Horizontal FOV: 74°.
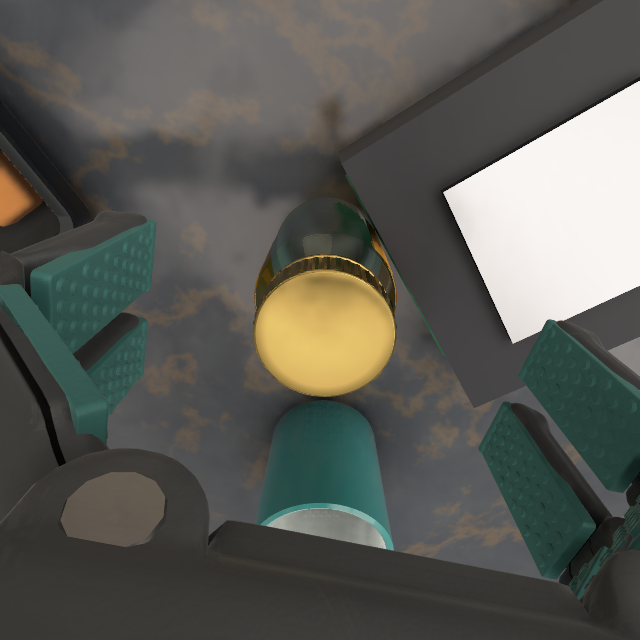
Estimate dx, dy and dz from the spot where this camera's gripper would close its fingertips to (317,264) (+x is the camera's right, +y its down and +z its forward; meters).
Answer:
(-0.006, -0.027, 0.016)

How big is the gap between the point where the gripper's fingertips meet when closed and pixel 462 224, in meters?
0.086

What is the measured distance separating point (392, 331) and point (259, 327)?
4.6 centimetres

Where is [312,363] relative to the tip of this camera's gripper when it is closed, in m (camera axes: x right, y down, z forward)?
(-0.008, 0.008, 0.025)

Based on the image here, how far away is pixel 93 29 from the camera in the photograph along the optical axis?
0.699ft

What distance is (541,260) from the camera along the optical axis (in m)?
0.182

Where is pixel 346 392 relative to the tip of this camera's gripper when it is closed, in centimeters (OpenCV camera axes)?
(0.5, 1.9, 3.0)

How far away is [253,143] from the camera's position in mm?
234

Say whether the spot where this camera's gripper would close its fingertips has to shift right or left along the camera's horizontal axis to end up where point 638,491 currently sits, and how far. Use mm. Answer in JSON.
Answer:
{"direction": "right", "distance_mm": 61}

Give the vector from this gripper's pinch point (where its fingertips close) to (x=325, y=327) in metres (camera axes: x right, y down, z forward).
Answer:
(-0.003, -0.006, 0.019)

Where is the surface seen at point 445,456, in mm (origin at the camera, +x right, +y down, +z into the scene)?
(96, 105, 326)

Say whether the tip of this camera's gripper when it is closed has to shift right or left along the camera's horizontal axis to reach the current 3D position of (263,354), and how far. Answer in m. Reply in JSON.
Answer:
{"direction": "left", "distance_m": 0.025}

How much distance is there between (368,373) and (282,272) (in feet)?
0.158

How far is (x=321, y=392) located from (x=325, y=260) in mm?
49

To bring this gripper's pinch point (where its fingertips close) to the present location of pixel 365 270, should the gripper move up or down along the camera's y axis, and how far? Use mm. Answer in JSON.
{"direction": "up", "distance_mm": 26}

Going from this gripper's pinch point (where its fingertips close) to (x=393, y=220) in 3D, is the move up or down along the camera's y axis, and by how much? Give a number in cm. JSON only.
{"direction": "up", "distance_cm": 5.1}

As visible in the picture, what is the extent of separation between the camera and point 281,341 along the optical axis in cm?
15.0

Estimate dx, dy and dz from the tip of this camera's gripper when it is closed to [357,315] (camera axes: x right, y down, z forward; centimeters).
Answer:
(0.8, -1.0, 1.7)

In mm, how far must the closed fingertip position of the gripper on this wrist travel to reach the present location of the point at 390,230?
76

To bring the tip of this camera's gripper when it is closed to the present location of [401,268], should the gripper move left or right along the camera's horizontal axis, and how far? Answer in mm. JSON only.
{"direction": "right", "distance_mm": 31}
